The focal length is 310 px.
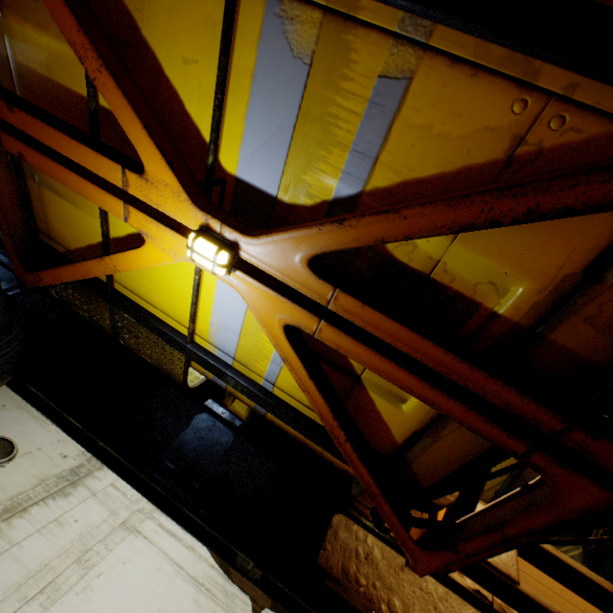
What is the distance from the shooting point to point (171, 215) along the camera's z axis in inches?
49.9

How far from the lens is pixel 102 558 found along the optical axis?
513cm

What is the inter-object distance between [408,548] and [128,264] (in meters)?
2.07

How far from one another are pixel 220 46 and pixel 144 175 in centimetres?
55

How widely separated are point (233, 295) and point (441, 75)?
3.87ft

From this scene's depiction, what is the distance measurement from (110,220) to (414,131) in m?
1.62

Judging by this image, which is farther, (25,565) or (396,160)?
(25,565)

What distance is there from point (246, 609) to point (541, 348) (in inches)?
288

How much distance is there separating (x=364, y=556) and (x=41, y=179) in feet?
10.3

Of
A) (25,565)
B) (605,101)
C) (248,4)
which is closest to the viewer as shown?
(605,101)

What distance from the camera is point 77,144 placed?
1318 mm

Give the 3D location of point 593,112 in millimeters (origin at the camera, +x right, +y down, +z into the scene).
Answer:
(688, -465, 735)

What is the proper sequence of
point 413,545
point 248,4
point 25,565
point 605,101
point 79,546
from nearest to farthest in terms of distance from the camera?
point 605,101 → point 248,4 → point 413,545 → point 25,565 → point 79,546

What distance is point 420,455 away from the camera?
1495 millimetres

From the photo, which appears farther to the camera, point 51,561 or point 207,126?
point 51,561

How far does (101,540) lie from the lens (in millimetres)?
5371

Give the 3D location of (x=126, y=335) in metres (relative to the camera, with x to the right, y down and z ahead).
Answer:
(-1.26, 0.21, 2.15)

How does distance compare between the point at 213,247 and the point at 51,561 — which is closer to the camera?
the point at 213,247

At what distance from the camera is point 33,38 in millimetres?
1362

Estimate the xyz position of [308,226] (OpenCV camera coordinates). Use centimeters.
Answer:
(1, -27, 102)

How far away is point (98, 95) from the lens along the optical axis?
4.42 feet

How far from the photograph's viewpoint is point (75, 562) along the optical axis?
16.0 feet

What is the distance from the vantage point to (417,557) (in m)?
1.63
